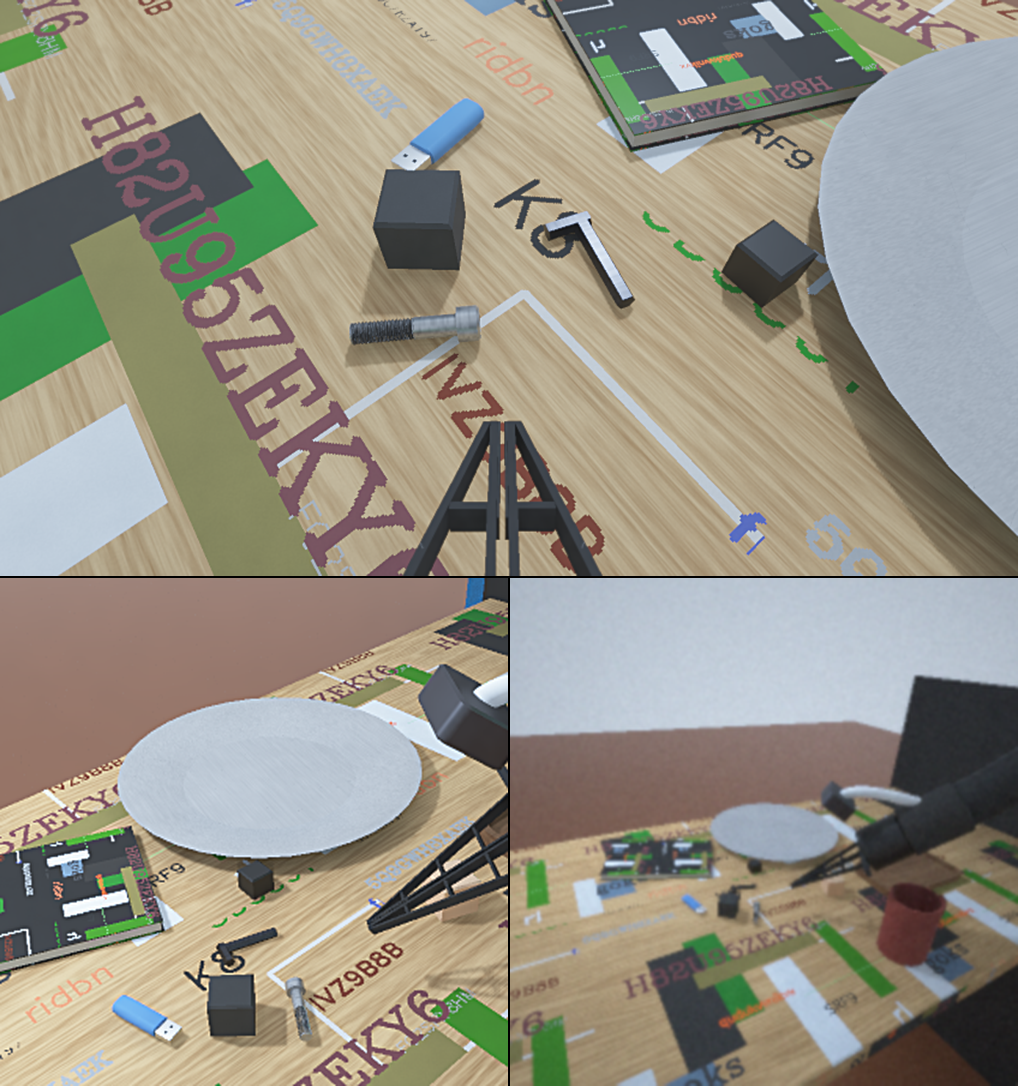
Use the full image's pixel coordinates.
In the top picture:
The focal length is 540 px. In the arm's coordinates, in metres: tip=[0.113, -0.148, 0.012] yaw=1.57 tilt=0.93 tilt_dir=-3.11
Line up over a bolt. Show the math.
Bolt: pixel (420, 328)
Where the gripper would land, going straight down: (506, 473)
Offset right in the image ≈ -0.028 m
Offset up in the image ≈ 0.045 m
Image right, in the arm's axes = (cos(yaw), sin(yaw)) = (cos(1.57), sin(1.57)) = (0.001, 1.000)
Image up, in the arm's axes = (-sin(yaw), cos(yaw)) = (-1.000, 0.001)
Move = offset right · image right + offset up · image up = -0.028 · (0.001, 1.000) + 0.045 · (-1.000, 0.001) = (-0.045, -0.028) m
Target = tip + move = (0.113, -0.148) + (-0.045, -0.028) = (0.068, -0.176) m
Distance to move = √((-0.045)² + (-0.028)²) = 0.053 m
Lined up before the move (within 0.02 m)? 0.053 ≥ 0.02, so no
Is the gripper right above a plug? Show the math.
Plug: pixel (439, 135)
Where the gripper would land, going straight down: (506, 473)
Offset right in the image ≈ -0.028 m
Offset up in the image ≈ 0.138 m
Image right, in the arm's axes = (cos(yaw), sin(yaw)) = (cos(1.57), sin(1.57)) = (0.001, 1.000)
Image up, in the arm's axes = (-sin(yaw), cos(yaw)) = (-1.000, 0.001)
Move = offset right · image right + offset up · image up = -0.028 · (0.001, 1.000) + 0.138 · (-1.000, 0.001) = (-0.138, -0.028) m
Target = tip + move = (0.113, -0.148) + (-0.138, -0.028) = (-0.025, -0.176) m
Distance to move = √((-0.138)² + (-0.028)²) = 0.141 m
Lined up (within 0.02 m)? 0.141 ≥ 0.02, so no
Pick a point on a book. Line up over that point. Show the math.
Book: pixel (711, 62)
Where the gripper would land, going straight down: (506, 473)
Offset right in the image ≈ 0.096 m
Offset up in the image ≈ 0.183 m
Image right, in the arm's axes = (cos(yaw), sin(yaw)) = (cos(1.57), sin(1.57)) = (0.001, 1.000)
Image up, in the arm's axes = (-sin(yaw), cos(yaw)) = (-1.000, 0.001)
Move = offset right · image right + offset up · image up = 0.096 · (0.001, 1.000) + 0.183 · (-1.000, 0.001) = (-0.183, 0.096) m
Target = tip + move = (0.113, -0.148) + (-0.183, 0.096) = (-0.070, -0.052) m
Distance to move = √((-0.183)² + 0.096²) = 0.207 m
Lined up before the move (within 0.02 m)? 0.207 ≥ 0.02, so no
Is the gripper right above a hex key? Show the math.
Hex key: pixel (594, 254)
Where the gripper would land, going straight down: (506, 473)
Offset right in the image ≈ 0.033 m
Offset up in the image ≈ 0.078 m
Image right, in the arm's axes = (cos(yaw), sin(yaw)) = (cos(1.57), sin(1.57)) = (0.001, 1.000)
Image up, in the arm's axes = (-sin(yaw), cos(yaw)) = (-1.000, 0.001)
Move = offset right · image right + offset up · image up = 0.033 · (0.001, 1.000) + 0.078 · (-1.000, 0.001) = (-0.078, 0.033) m
Target = tip + move = (0.113, -0.148) + (-0.078, 0.033) = (0.035, -0.115) m
Distance to move = √((-0.078)² + 0.033²) = 0.085 m
Lined up (within 0.02 m)? 0.085 ≥ 0.02, so no
